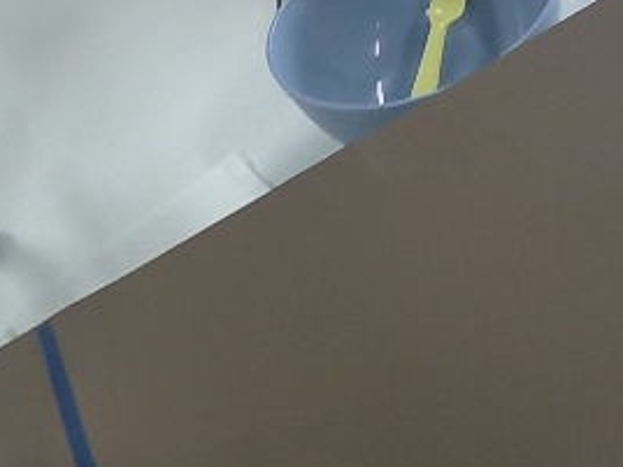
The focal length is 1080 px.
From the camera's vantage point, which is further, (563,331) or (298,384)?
(298,384)

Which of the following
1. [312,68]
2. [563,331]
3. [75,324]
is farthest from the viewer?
[312,68]

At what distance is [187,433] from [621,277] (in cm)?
21.6

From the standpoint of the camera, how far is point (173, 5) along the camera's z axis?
992 mm

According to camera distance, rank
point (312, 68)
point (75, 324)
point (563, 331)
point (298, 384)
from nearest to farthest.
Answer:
point (563, 331)
point (298, 384)
point (75, 324)
point (312, 68)

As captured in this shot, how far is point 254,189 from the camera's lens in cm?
78.5

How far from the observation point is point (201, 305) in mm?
574

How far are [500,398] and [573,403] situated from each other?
1.23 inches

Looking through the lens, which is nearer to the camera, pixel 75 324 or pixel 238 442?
pixel 238 442

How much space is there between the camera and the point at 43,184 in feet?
2.887

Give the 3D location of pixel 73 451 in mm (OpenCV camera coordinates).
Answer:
(-120, 110, 538)

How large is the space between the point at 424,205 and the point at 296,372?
0.113 meters

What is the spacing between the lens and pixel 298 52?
0.728m

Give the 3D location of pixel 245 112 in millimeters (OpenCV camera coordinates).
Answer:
(-52, -94, 847)

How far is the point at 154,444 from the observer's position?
20.57 inches

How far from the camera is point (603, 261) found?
50.1 centimetres

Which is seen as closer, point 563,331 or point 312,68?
point 563,331

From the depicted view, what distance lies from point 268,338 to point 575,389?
0.157 m

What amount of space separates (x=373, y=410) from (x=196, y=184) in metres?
0.358

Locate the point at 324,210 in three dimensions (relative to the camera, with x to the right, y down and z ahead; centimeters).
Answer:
(0.7, -1.3, 58.8)

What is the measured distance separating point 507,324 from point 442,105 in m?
0.161

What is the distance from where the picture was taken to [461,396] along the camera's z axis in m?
0.479

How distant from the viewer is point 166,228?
0.791 meters
